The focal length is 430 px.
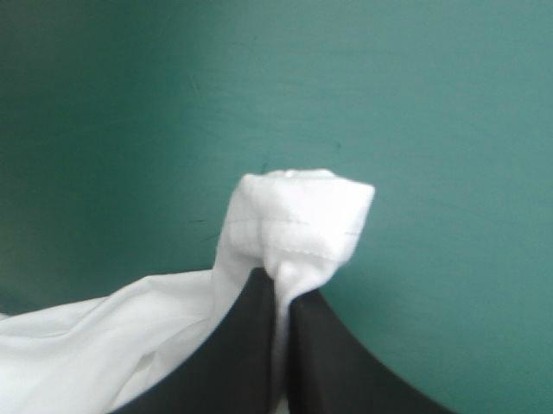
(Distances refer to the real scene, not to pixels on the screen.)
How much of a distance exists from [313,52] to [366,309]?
12.5cm

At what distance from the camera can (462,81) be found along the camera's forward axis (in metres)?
0.207

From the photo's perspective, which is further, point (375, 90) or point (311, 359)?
point (375, 90)

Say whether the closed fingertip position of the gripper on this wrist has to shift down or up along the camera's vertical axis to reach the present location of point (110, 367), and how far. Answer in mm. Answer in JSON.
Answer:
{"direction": "down", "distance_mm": 44}

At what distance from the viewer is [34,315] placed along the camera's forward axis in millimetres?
192

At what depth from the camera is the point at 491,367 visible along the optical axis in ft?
0.622

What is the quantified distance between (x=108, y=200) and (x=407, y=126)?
14.7 centimetres

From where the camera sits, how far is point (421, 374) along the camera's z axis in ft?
0.623

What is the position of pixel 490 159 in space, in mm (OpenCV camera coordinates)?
(100, -13, 201)

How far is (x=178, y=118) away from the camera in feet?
0.684

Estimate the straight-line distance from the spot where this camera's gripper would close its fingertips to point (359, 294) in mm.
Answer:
83

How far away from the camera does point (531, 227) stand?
0.645 feet

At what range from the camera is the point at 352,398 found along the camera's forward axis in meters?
0.063

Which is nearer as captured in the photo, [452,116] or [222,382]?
[222,382]

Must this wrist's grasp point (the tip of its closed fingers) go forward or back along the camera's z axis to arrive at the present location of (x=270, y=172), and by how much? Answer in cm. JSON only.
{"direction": "forward", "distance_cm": 8.1}

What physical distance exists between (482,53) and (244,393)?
0.203 meters

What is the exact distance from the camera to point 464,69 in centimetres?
20.7

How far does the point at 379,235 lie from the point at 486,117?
7.6 cm

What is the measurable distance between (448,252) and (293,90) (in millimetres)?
105

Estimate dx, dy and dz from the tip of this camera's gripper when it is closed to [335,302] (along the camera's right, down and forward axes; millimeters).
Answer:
(26, 20, 72)

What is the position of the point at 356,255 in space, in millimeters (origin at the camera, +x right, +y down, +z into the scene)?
(37, 32, 197)

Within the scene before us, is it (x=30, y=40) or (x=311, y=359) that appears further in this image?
(x=30, y=40)

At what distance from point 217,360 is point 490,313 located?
161mm

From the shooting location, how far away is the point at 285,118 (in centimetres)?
20.7

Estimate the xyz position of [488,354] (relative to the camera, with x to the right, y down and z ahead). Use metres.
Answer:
(0.094, 0.074, 0.190)
